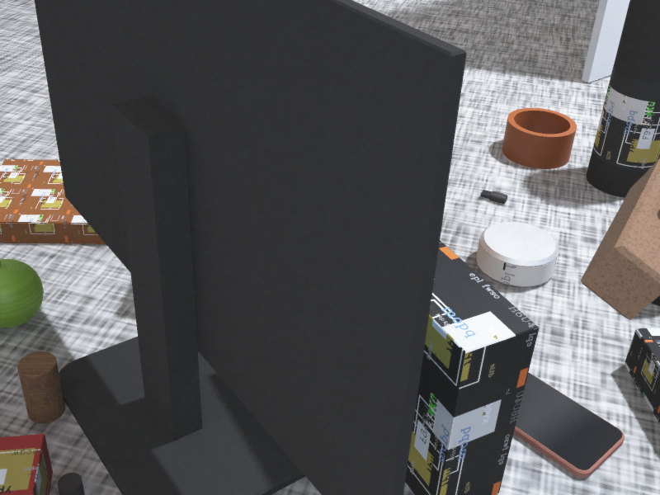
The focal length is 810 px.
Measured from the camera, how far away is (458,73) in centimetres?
30.6

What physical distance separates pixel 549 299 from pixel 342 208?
51.4 cm

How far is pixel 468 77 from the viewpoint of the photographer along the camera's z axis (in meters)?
1.358

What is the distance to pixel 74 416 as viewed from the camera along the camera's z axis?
0.674m

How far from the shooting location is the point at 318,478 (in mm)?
509

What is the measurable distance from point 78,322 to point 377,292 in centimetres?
47.9

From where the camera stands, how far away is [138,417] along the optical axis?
669 millimetres

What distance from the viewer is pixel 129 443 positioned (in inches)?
25.39

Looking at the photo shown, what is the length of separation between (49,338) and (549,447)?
463 mm

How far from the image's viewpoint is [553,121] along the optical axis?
3.728ft

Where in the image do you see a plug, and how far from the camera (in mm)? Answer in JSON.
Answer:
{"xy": [494, 196], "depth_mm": 1007}

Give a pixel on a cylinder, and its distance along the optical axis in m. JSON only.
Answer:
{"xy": [41, 387], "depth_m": 0.650}

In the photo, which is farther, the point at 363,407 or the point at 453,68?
the point at 363,407

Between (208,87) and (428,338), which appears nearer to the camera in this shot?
(208,87)

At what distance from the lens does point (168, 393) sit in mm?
624

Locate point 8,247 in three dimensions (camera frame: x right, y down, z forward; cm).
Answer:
(-35.1, 0.0, 88.2)

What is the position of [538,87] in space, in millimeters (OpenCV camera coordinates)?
(345, -266, 1338)

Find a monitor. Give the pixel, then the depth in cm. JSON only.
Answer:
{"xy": [255, 233], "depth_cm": 47.8}

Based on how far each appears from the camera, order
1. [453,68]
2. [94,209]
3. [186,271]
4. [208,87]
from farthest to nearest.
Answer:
[94,209] → [186,271] → [208,87] → [453,68]

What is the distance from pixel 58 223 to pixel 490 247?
0.468 m
